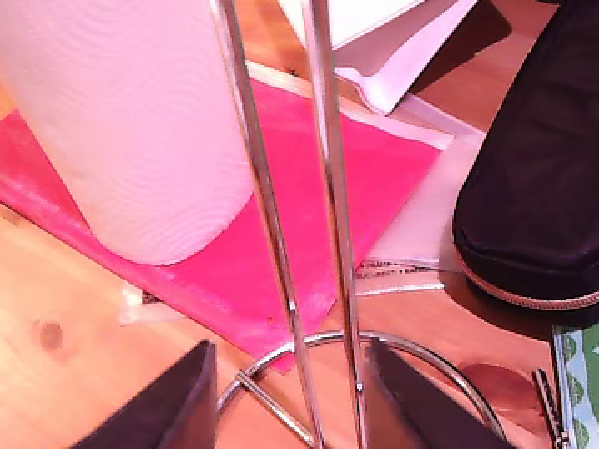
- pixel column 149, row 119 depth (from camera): 12.9 inches
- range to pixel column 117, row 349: 14.8 inches
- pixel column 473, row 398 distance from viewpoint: 13.4 inches
